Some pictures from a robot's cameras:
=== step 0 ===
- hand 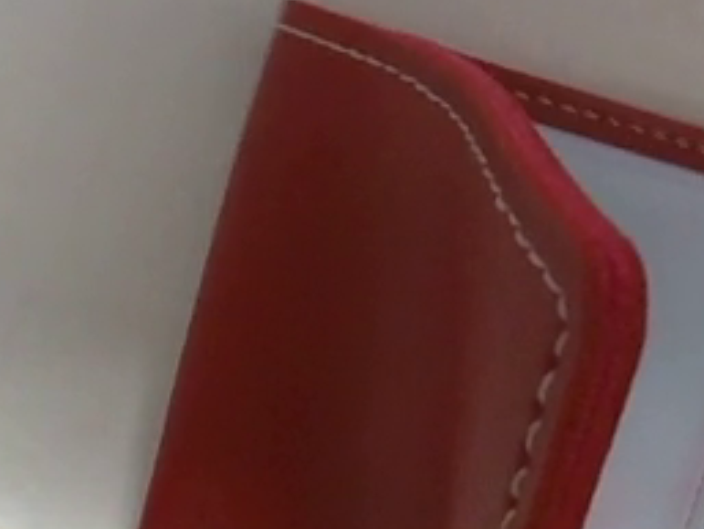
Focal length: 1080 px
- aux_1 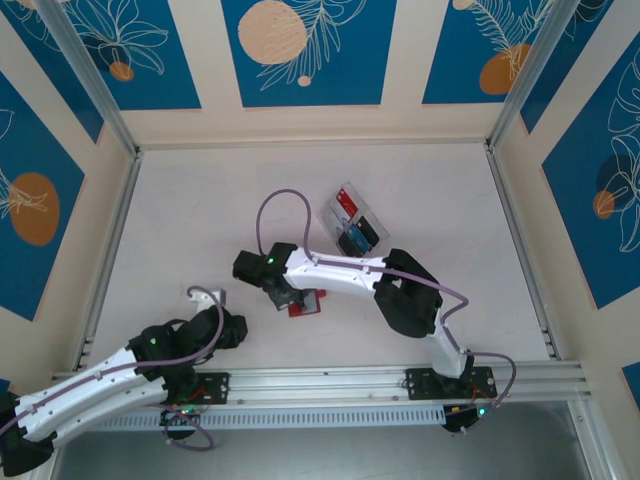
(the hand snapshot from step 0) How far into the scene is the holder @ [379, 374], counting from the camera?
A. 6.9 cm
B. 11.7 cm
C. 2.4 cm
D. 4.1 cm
B
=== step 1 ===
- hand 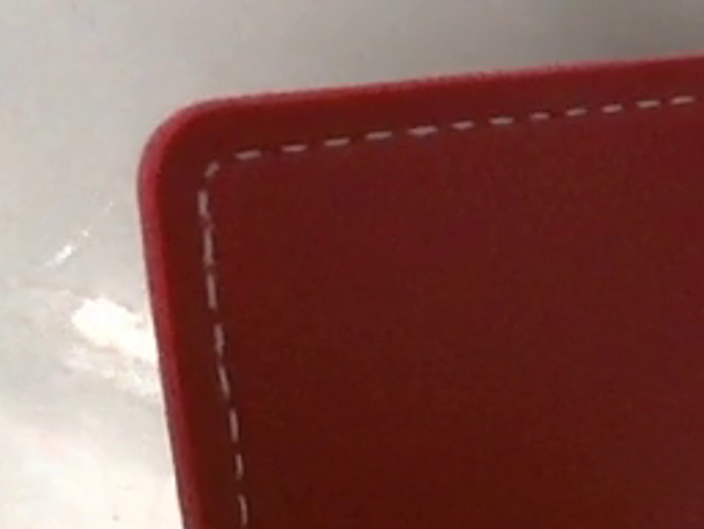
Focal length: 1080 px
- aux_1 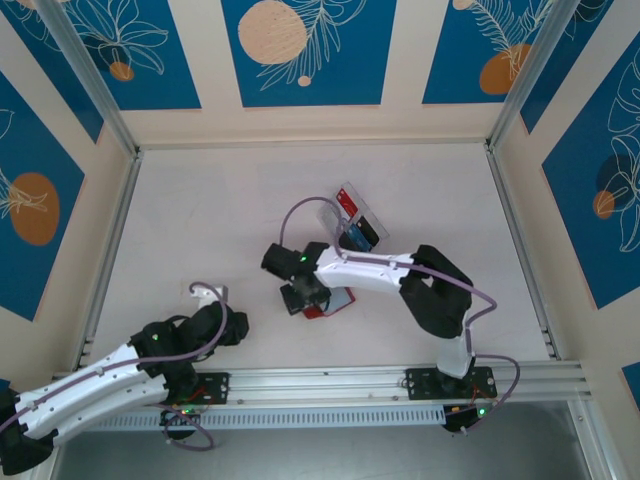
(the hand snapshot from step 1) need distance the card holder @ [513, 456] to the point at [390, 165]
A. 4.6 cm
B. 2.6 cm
B
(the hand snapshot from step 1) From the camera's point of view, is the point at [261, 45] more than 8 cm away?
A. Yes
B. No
A
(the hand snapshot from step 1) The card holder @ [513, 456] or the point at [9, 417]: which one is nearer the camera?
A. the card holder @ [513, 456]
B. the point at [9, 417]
A
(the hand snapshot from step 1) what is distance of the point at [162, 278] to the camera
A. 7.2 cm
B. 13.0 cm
A
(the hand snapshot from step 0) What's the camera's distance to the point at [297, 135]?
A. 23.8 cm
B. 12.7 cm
B
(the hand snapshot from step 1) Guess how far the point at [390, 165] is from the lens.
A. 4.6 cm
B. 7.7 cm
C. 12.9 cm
B
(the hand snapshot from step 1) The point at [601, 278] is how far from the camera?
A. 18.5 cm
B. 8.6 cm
B
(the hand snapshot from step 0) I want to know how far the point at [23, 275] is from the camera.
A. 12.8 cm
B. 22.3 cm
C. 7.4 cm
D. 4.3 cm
A
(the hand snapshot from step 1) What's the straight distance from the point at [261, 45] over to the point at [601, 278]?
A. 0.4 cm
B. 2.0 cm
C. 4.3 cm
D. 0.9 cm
C
